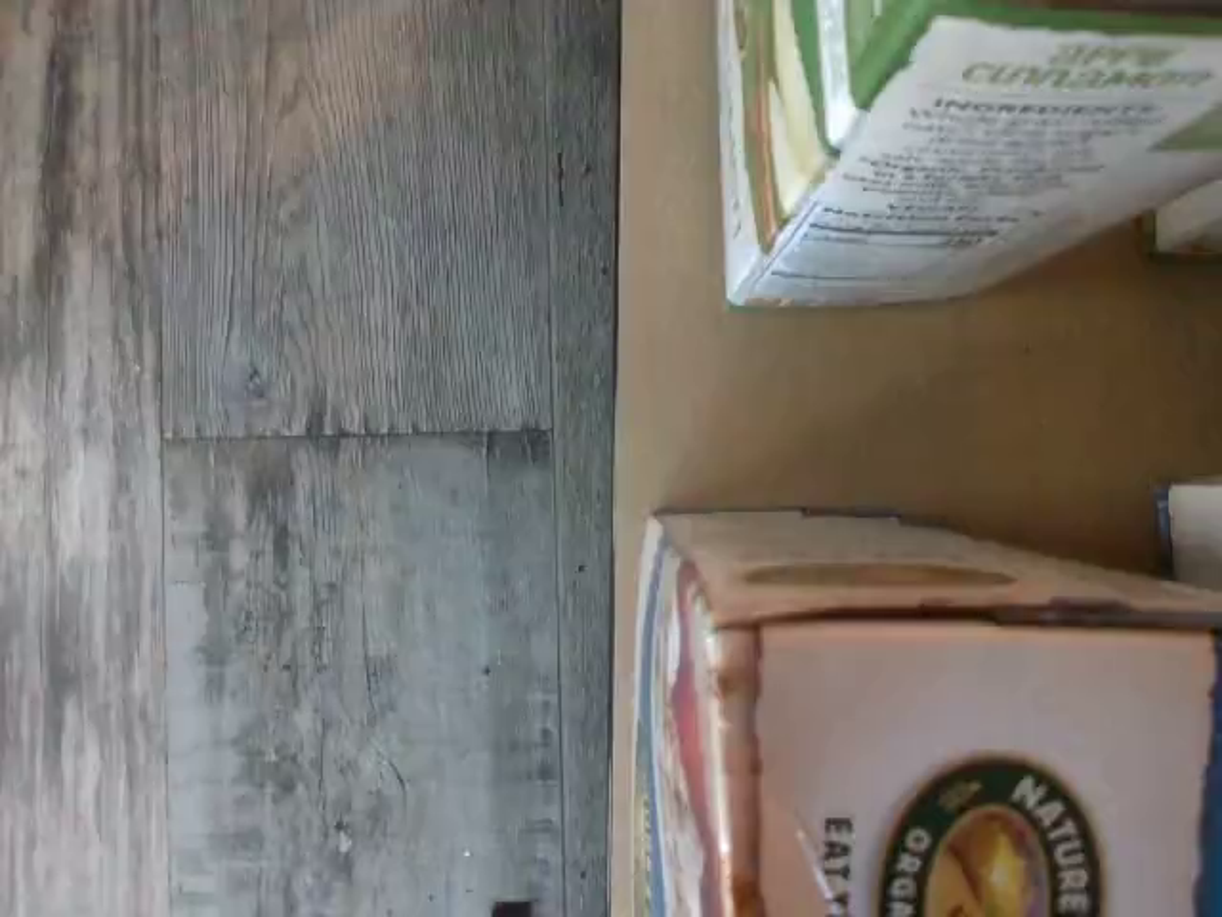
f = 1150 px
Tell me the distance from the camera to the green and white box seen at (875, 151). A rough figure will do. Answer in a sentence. By my estimate, the green and white box seen at (875, 151) is 151 millimeters from the camera.
